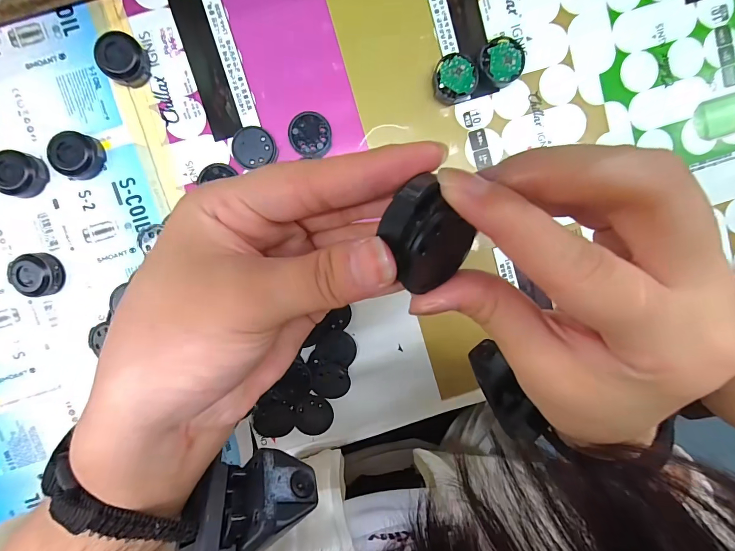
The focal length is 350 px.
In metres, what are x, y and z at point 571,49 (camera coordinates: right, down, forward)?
(0.147, -0.162, 0.250)

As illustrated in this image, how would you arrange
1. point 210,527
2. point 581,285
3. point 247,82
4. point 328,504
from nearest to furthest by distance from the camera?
point 581,285, point 210,527, point 328,504, point 247,82

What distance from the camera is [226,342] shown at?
0.094m

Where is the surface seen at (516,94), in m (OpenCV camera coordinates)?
(0.106, -0.129, 0.250)

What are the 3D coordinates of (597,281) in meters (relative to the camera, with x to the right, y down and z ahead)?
(0.053, 0.001, 0.081)

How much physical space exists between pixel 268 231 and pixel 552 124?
0.237 m

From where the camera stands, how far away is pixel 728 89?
0.844ft

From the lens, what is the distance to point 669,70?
0.254 m

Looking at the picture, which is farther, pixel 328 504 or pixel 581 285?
pixel 328 504

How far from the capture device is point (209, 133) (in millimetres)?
244

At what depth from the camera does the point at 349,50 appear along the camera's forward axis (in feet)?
0.792

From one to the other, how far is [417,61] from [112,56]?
200mm

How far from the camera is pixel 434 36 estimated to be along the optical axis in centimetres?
24.3

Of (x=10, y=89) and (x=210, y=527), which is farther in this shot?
(x=10, y=89)

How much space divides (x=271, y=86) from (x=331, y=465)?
0.264 metres

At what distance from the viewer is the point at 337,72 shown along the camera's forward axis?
0.796ft

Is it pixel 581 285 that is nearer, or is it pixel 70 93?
pixel 581 285

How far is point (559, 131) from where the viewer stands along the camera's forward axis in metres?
0.253

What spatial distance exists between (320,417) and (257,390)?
155 mm

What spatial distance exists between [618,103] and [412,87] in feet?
0.494

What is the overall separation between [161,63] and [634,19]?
1.092 feet

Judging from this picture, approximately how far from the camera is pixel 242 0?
9.29 inches

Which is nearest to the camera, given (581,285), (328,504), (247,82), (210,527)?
(581,285)
